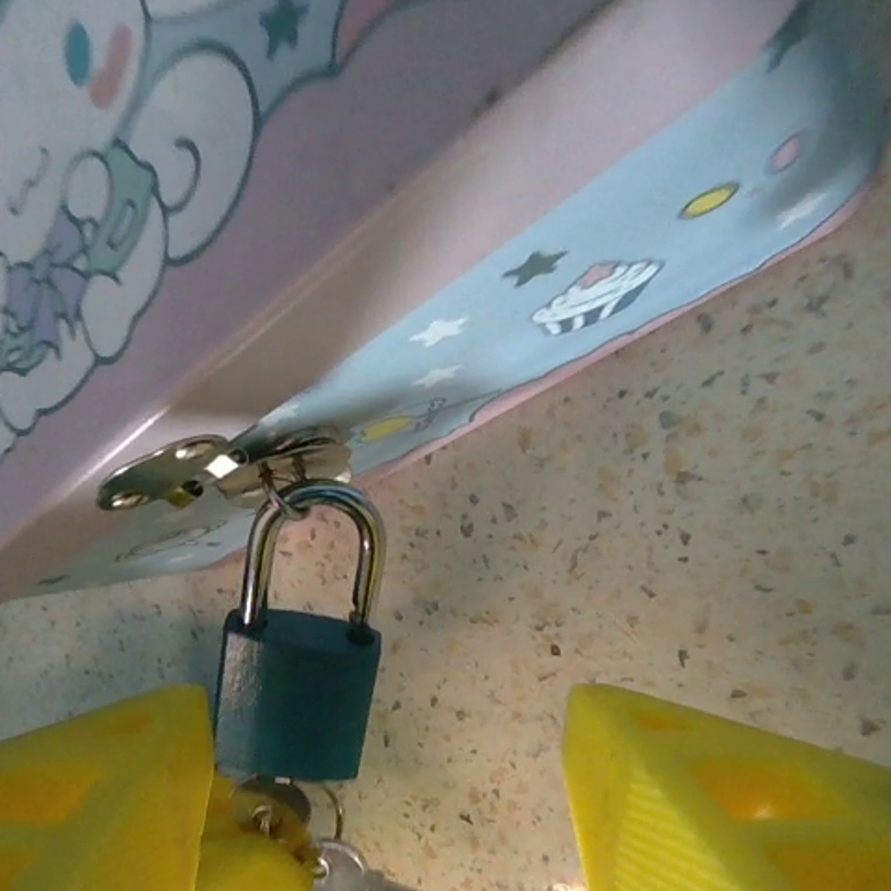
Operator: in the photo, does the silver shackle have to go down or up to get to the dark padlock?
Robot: Down.
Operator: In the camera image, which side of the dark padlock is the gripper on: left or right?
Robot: Right.
